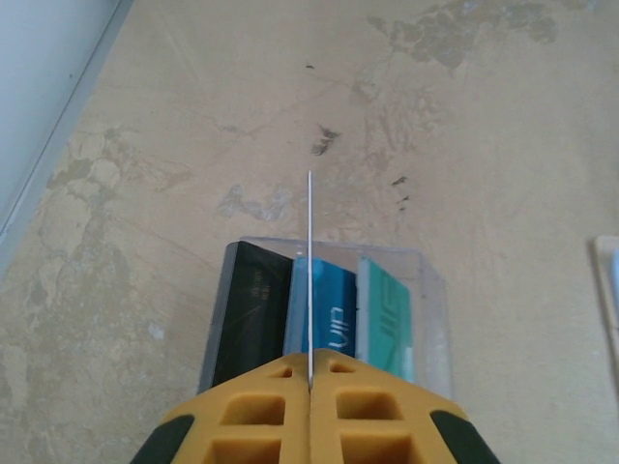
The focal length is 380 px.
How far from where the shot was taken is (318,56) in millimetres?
376

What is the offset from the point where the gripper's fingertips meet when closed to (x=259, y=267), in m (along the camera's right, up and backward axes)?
(-0.025, 0.014, -0.107)

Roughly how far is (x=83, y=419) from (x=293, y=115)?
0.924 ft

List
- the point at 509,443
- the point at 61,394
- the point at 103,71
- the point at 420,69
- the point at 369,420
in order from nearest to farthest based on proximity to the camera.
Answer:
the point at 369,420
the point at 509,443
the point at 61,394
the point at 420,69
the point at 103,71

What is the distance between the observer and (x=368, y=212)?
0.917 feet

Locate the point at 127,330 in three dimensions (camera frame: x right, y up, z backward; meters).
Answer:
(-0.128, -0.072, -0.269)

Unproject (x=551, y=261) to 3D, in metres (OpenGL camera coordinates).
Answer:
(0.157, -0.020, -0.238)

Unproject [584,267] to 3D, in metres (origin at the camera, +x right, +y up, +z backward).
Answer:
(0.174, -0.023, -0.232)

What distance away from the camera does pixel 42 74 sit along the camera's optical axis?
1.536 feet

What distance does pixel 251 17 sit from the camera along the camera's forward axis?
1.416 feet

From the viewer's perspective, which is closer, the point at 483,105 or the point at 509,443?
the point at 509,443

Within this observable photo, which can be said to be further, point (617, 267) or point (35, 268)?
point (35, 268)

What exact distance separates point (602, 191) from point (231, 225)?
26.4 cm

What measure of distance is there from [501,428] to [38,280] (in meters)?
0.347

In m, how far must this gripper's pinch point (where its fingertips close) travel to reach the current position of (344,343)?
0.104

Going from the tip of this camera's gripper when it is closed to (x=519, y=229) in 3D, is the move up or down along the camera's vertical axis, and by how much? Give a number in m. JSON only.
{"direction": "up", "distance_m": 0.034}

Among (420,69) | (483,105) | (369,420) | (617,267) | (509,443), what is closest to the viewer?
(369,420)

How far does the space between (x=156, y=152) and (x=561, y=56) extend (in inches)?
14.48

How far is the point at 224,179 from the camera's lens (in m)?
0.321

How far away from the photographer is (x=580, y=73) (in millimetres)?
305

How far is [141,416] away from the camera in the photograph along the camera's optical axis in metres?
0.238

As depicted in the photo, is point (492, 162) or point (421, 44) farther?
point (421, 44)

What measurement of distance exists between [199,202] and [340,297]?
16.3 cm

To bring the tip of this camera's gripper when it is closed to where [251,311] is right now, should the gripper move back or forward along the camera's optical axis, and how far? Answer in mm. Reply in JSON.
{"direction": "forward", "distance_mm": 95}

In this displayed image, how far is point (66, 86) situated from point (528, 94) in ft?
1.773

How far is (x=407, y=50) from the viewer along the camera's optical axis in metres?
0.357

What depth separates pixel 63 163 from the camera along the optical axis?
0.369m
